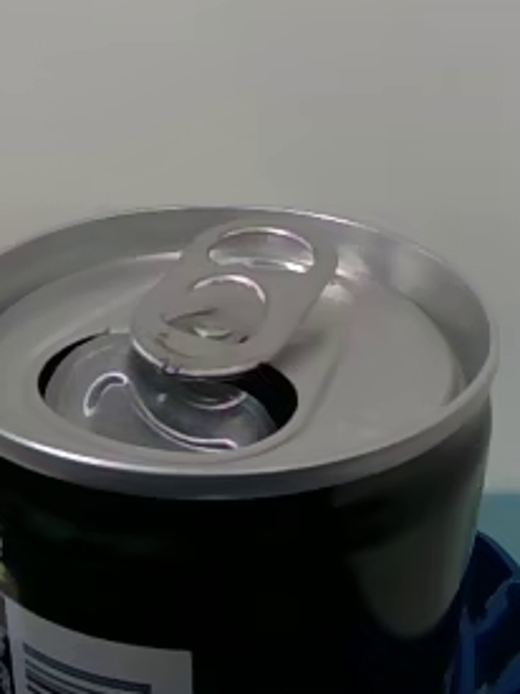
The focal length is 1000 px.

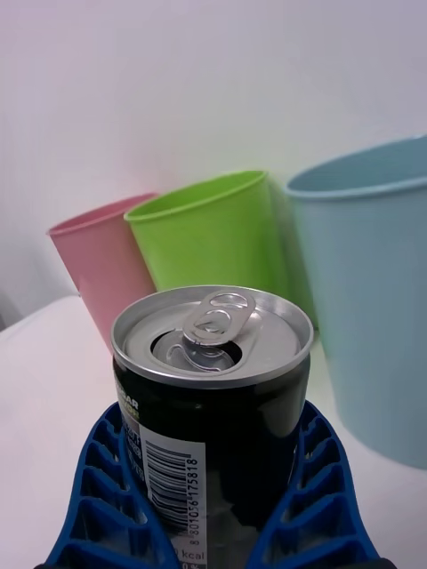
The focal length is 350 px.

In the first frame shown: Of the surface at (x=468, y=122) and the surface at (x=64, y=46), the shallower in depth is the surface at (x=468, y=122).
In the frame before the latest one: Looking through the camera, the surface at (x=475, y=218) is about 352 mm away.
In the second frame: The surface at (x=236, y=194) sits 320 mm from the camera.
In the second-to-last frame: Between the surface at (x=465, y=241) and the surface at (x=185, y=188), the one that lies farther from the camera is the surface at (x=185, y=188).
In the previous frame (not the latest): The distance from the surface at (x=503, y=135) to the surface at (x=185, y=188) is 144 mm.
